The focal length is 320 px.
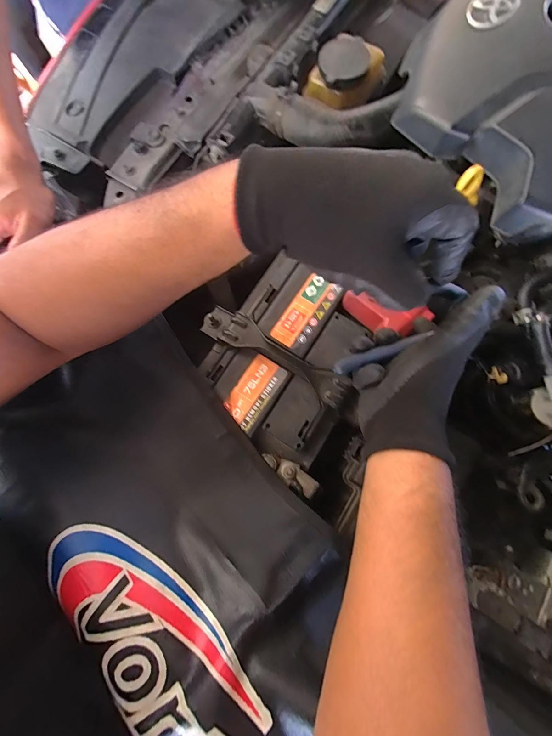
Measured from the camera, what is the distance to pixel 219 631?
234 mm

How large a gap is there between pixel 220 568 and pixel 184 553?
0.036m

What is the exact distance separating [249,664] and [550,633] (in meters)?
0.292

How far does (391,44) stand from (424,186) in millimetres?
582

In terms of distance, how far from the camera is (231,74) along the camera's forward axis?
1.509 ft

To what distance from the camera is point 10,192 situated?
0.349 meters

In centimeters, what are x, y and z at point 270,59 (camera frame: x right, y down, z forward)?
(-0.7, -43.1, 44.7)

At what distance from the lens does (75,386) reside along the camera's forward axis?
319mm

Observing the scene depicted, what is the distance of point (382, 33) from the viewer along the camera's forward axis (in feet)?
1.707

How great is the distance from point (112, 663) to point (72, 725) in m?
0.031

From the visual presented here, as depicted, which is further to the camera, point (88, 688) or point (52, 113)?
point (52, 113)

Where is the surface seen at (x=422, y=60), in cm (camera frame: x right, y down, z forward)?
(18.1, -38.0, 39.5)

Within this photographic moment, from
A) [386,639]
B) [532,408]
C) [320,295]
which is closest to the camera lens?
[386,639]

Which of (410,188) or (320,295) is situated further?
(320,295)

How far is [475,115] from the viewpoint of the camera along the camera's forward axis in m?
0.345

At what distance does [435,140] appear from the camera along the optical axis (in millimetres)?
353

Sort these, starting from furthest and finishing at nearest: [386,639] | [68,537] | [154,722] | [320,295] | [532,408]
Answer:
[320,295] → [532,408] → [68,537] → [154,722] → [386,639]

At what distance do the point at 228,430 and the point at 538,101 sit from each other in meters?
0.474

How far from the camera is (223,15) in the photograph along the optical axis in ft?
1.571

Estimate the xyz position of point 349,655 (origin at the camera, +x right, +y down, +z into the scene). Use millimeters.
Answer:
(40, 158, 176)

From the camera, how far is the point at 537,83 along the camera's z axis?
1.117ft

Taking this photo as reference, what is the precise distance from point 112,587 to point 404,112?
0.552 meters

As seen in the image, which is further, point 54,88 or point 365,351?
point 54,88
